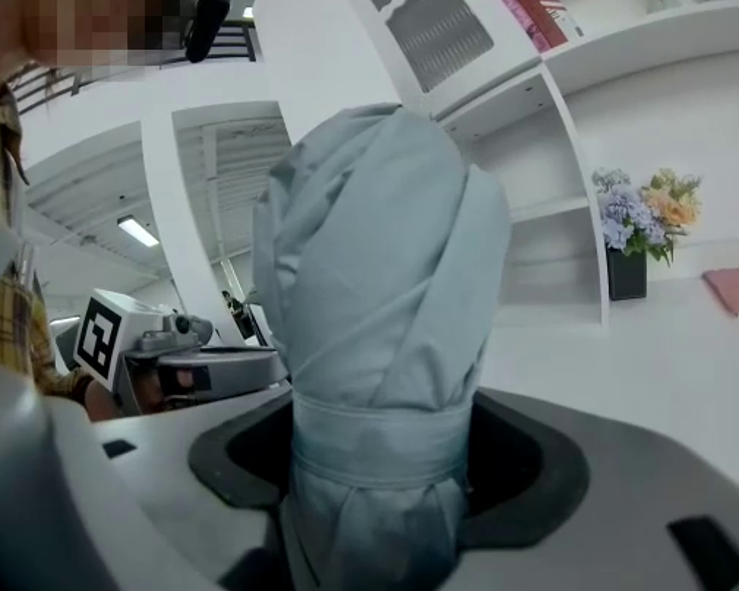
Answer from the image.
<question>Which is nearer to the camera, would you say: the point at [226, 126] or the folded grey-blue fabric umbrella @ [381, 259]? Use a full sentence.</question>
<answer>Depth-wise, of the point at [226, 126] and the folded grey-blue fabric umbrella @ [381, 259], the nearer is the folded grey-blue fabric umbrella @ [381, 259].</answer>
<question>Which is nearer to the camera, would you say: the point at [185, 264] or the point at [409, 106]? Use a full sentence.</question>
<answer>Depth-wise, of the point at [185, 264] and the point at [409, 106], the nearer is the point at [409, 106].</answer>
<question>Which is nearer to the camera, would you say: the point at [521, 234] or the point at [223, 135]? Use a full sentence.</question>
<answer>Depth-wise, of the point at [521, 234] and the point at [223, 135], the nearer is the point at [521, 234].</answer>
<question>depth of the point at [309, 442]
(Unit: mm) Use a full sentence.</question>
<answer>The distance between the lens and the point at [309, 442] is 72 mm.</answer>
